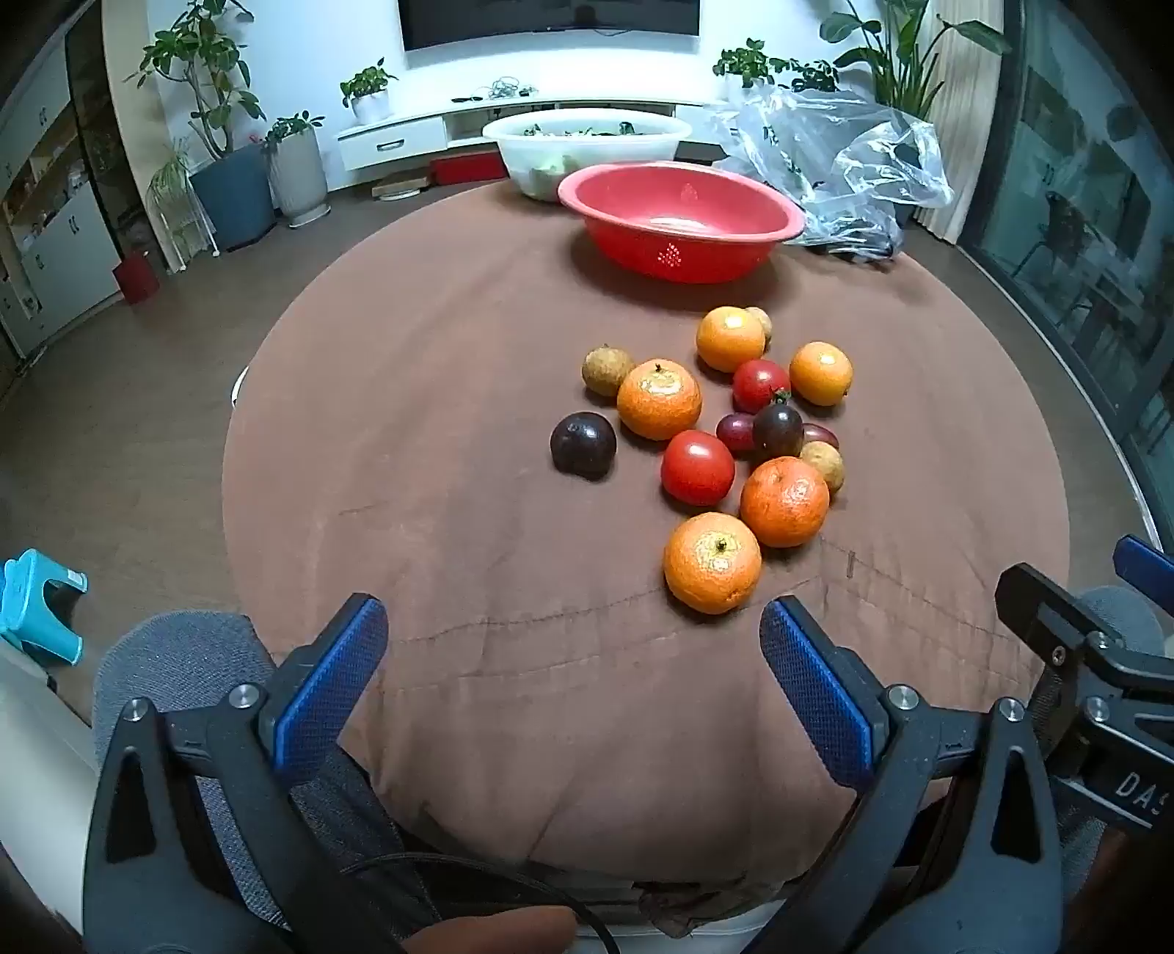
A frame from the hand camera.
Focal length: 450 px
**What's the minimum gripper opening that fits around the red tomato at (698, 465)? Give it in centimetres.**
My estimate is 3.2 cm.

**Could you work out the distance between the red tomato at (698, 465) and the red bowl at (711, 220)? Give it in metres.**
Just about 0.307 m.

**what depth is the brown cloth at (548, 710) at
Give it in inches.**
The camera is 5.8 in from the brown cloth at (548, 710).

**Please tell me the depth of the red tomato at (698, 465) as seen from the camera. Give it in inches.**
Somewhere near 7.2 in.

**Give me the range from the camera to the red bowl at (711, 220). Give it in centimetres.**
The red bowl at (711, 220) sits about 36.5 cm away.

